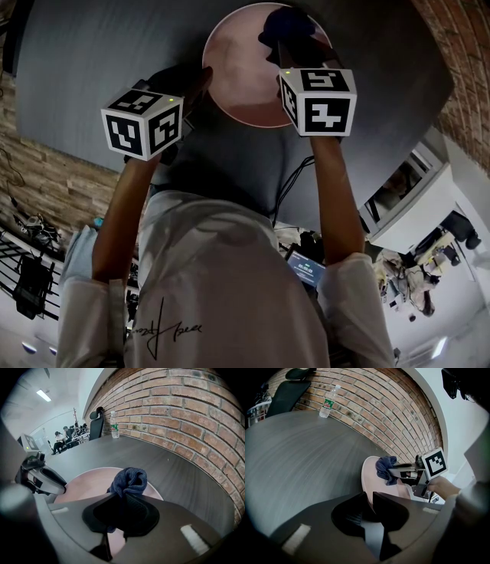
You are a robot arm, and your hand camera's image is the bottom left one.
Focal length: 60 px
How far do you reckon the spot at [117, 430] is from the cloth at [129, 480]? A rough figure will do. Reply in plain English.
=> The segment joining the spot at [117, 430] and the cloth at [129, 480] has a length of 485 millimetres.
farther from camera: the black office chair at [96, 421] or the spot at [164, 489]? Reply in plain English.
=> When the black office chair at [96, 421] and the spot at [164, 489] are compared by camera distance, the farther is the black office chair at [96, 421].
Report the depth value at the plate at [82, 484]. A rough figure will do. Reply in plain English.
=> Looking through the camera, the plate at [82, 484] is about 141 millimetres away.
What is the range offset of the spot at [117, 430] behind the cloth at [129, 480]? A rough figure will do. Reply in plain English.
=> The depth gap between the cloth at [129, 480] and the farther spot at [117, 430] is 359 millimetres.
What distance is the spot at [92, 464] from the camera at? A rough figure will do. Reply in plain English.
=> The spot at [92, 464] sits 240 millimetres from the camera.
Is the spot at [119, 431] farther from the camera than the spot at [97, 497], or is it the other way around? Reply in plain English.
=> Of the pair the spot at [119, 431] and the spot at [97, 497], the one farther out is the spot at [119, 431].
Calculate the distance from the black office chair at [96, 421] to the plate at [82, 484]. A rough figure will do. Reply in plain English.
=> The 3D distance between the black office chair at [96, 421] and the plate at [82, 484] comes to 935 millimetres.
